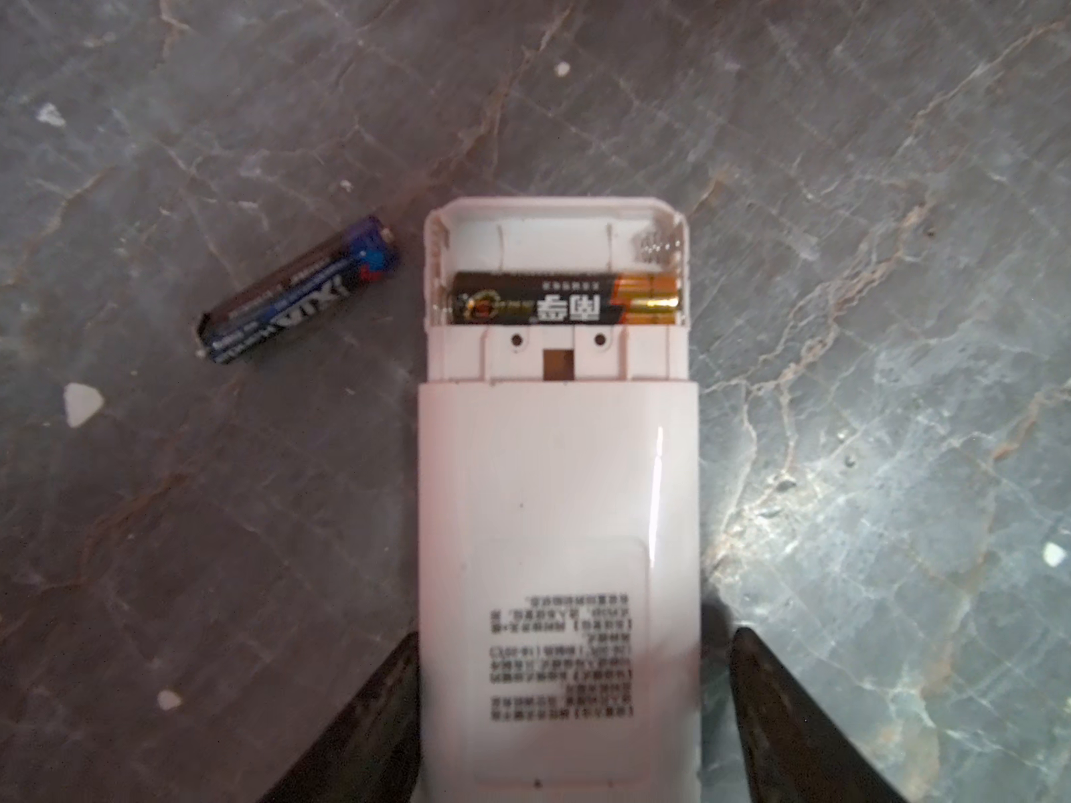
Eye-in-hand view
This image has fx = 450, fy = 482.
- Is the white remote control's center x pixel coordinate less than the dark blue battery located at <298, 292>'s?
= no
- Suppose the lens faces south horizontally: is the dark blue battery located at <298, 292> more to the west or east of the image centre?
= east
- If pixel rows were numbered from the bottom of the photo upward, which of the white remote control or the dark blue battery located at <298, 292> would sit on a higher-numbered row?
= the dark blue battery
